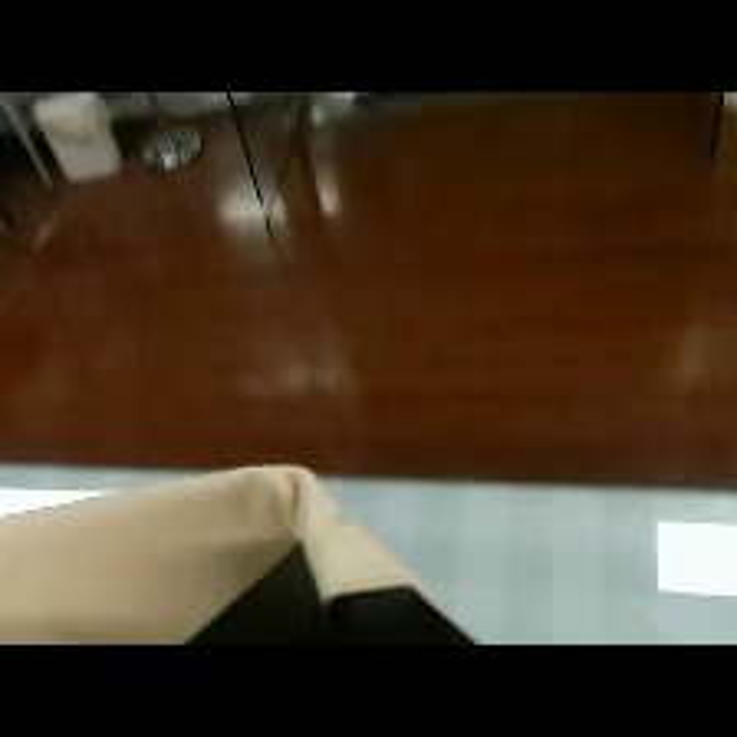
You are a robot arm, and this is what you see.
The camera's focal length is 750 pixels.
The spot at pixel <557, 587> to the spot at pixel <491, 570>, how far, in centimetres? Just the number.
5.3

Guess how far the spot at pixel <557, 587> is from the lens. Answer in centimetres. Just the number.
60.3

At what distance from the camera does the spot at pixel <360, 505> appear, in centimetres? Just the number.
69.3

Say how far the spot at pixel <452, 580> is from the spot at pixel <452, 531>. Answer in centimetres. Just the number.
4.8

